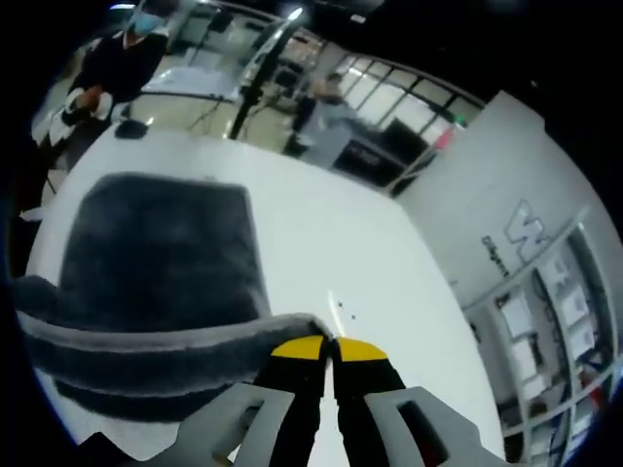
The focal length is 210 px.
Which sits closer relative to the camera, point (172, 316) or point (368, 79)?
point (172, 316)

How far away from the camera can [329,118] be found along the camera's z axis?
2.001 metres

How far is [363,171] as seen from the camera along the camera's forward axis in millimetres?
2257

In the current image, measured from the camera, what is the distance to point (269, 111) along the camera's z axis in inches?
117.83

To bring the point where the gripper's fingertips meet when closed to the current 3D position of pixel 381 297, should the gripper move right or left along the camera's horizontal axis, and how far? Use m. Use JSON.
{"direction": "right", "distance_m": 0.111}

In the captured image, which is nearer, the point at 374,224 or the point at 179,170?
the point at 179,170

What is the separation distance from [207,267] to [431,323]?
544mm

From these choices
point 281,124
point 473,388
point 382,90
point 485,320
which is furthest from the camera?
point 382,90

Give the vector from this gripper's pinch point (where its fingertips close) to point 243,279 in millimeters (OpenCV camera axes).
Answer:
(-127, -3, 145)

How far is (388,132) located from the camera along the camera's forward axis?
10.977 ft

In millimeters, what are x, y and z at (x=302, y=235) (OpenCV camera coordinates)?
(-47, -13, 412)

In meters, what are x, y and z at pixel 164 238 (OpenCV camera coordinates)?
(-0.226, -0.005, 0.226)

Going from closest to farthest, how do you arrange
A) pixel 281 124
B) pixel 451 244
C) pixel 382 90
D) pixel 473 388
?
pixel 473 388
pixel 451 244
pixel 281 124
pixel 382 90

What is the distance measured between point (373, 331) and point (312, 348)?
31.0cm

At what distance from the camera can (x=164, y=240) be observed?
0.736ft

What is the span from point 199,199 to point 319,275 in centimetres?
25.6

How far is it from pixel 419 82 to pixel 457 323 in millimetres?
4417

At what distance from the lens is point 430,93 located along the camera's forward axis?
2736 mm

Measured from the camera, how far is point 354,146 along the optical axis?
6.360 feet

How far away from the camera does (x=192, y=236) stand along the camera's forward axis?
257mm

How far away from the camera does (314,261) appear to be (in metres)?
0.387

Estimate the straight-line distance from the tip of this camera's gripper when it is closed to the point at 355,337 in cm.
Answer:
23.0

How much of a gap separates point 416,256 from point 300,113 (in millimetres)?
2613

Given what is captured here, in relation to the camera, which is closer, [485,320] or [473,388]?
[473,388]

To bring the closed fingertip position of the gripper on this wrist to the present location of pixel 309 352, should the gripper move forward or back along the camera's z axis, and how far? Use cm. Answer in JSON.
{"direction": "back", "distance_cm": 4.4}

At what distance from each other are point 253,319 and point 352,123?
2.273 m

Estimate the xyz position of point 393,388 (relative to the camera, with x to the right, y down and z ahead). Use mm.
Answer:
(26, 55, 61)
